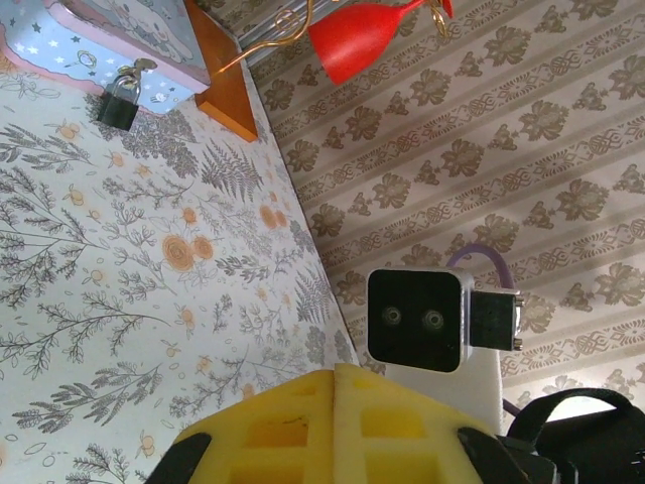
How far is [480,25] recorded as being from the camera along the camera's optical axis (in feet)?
2.173

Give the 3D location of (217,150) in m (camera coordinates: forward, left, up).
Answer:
(0.543, 0.151, 0.127)

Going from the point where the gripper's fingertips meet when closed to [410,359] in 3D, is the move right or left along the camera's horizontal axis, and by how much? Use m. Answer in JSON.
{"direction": "right", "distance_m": 0.034}

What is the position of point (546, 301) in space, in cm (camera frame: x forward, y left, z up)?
(62.9, -35.6, -9.6)

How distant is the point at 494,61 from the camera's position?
2.149 feet

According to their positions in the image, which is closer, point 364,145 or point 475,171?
point 475,171

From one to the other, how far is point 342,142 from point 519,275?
1.298ft

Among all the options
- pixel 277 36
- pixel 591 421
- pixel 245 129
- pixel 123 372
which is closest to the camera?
pixel 591 421

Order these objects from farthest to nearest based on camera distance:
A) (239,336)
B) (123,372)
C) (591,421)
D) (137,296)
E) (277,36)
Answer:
1. (277,36)
2. (239,336)
3. (137,296)
4. (123,372)
5. (591,421)

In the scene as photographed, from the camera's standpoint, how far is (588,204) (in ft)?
1.990

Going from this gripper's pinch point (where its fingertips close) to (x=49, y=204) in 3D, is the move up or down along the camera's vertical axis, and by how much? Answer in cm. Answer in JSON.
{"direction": "up", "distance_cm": 6.3}

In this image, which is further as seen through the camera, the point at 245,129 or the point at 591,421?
the point at 245,129

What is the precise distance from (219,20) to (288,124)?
0.227 meters

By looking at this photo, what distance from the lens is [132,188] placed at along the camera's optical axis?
0.375m

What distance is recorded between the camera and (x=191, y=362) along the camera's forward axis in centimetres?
35.7

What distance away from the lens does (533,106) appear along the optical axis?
2.079 ft

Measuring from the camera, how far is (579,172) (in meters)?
0.610

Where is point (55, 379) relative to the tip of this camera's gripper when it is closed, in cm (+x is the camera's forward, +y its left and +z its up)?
(15.8, 17.7, -5.4)

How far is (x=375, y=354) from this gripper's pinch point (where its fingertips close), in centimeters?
8.2

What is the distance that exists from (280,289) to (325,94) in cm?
42.3

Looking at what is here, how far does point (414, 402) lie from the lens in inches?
2.84

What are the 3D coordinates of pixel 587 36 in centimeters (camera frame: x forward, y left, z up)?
(60.6, -40.7, 32.1)

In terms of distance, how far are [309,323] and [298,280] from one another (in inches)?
2.63

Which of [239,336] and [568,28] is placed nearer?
[239,336]

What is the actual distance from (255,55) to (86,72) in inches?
20.64

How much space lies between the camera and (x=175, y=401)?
325 mm

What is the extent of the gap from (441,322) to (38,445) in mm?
245
